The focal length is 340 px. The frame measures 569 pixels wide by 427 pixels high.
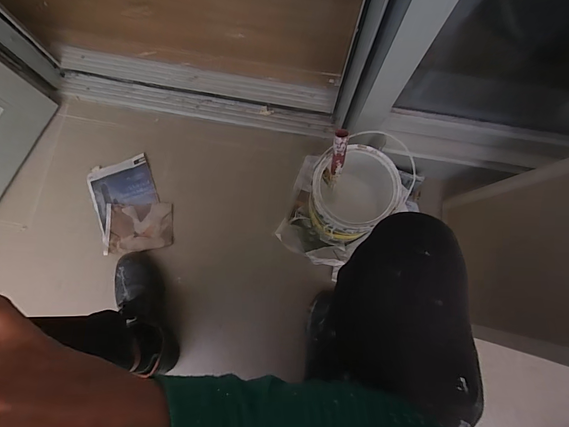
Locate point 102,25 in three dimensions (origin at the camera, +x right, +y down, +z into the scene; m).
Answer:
(-0.501, -0.517, 0.922)

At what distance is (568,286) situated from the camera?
0.473 m

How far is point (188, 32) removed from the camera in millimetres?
959

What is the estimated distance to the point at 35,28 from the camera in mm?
893

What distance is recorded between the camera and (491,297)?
2.276 feet

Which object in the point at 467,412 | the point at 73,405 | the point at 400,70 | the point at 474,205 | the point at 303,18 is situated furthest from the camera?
the point at 303,18

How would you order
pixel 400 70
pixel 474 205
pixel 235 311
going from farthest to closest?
pixel 235 311 → pixel 474 205 → pixel 400 70

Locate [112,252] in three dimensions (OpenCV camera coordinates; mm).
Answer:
(-418, 96, 817)

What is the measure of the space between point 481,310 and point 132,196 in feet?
2.840

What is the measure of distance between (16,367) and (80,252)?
29.92 inches

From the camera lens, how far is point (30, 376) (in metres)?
0.159

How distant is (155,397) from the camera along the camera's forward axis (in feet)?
0.576

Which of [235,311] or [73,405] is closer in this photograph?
[73,405]

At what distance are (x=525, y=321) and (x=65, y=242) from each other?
100.2cm

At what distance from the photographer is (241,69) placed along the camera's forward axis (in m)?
0.885

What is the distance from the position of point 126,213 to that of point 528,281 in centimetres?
86.9

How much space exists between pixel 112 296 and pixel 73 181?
1.042ft

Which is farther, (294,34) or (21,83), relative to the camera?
(294,34)

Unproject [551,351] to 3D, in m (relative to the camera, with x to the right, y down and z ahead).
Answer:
(0.409, 0.211, 0.515)

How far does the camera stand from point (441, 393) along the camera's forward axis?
0.369 metres

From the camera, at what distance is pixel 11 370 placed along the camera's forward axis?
0.527 ft

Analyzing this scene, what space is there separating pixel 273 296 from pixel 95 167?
1.876ft

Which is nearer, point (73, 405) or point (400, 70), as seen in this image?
point (73, 405)
